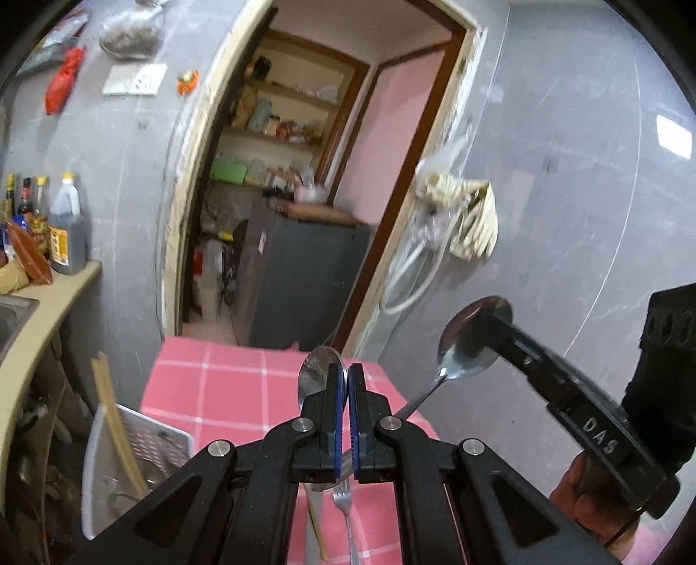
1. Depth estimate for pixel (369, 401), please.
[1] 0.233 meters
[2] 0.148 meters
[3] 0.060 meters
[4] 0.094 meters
4
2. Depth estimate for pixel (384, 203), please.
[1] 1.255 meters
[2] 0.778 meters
1
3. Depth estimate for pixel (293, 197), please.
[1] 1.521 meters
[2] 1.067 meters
1
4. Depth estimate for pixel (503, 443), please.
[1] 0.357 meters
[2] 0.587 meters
2
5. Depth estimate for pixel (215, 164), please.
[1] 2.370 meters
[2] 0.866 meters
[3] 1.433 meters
3
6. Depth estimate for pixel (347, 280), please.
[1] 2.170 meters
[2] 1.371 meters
2
